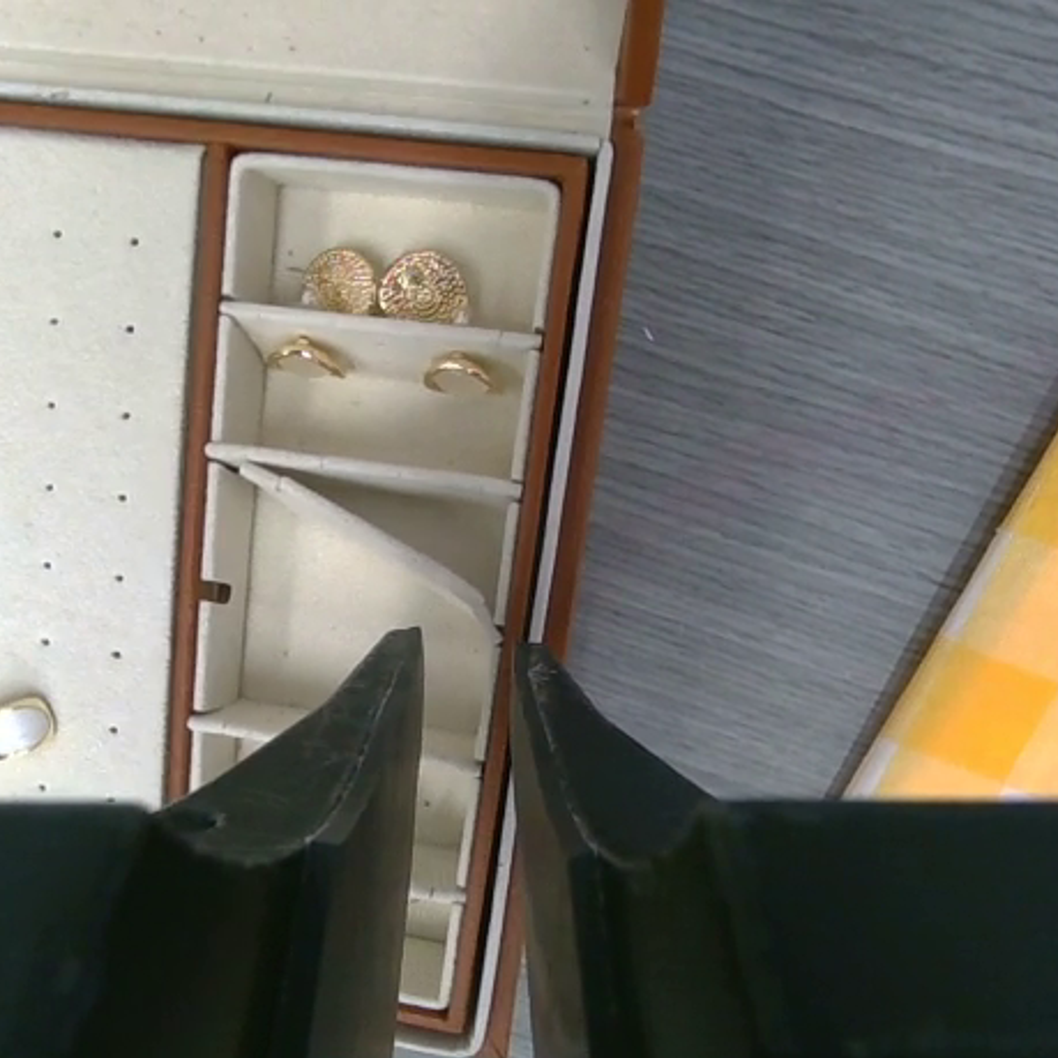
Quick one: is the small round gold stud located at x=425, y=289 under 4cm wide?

yes

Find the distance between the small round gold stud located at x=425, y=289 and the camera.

It's about 6.1in away.

